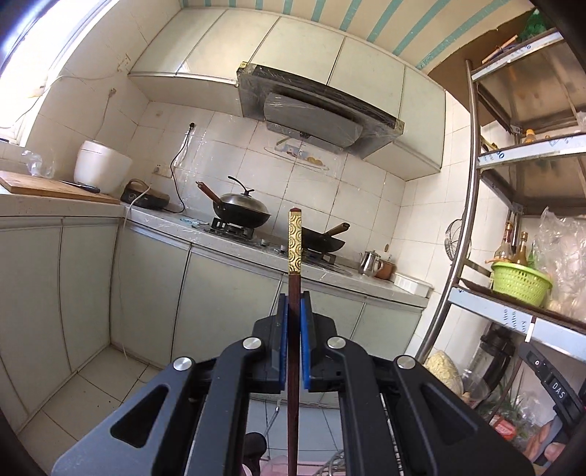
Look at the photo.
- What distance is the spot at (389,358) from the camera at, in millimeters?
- 1020 millimeters
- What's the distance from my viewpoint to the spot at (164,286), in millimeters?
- 840 millimeters
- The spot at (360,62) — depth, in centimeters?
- 102 centimeters
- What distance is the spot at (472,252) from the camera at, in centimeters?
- 80 centimeters
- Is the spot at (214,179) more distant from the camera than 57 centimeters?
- yes
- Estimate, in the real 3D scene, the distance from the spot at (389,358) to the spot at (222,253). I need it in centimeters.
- 100 centimeters
